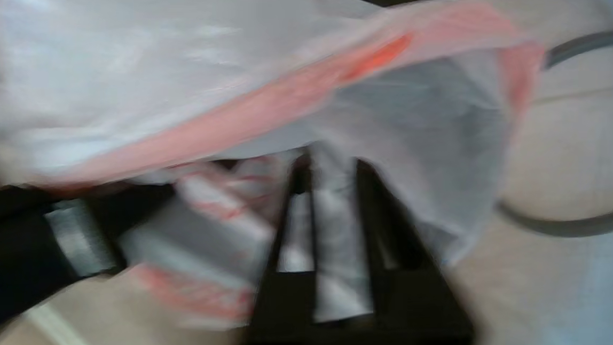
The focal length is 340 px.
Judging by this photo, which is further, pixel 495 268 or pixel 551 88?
pixel 495 268

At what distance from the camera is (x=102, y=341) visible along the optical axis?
79.6 cm

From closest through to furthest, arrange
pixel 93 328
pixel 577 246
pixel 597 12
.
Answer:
pixel 597 12 → pixel 577 246 → pixel 93 328

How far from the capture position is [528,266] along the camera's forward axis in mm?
516

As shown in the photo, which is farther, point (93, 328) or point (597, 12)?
point (93, 328)

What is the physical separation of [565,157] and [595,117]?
2.23 inches

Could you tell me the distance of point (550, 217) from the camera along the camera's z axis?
47.7 cm

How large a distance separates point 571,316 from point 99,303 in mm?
895

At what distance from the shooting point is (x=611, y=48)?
0.38m

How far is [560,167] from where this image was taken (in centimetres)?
44.6

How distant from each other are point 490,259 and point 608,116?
245mm

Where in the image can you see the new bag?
(176,65)

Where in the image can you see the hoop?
(578, 229)

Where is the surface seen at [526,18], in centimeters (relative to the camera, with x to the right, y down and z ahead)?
(24.5, -17.2, 38.3)

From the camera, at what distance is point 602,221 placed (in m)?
0.46

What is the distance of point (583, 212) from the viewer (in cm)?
46.5

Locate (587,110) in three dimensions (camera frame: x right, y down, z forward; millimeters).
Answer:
(338, -75, 410)

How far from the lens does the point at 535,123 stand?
16.86 inches

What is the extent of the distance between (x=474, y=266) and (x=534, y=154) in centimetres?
19.5
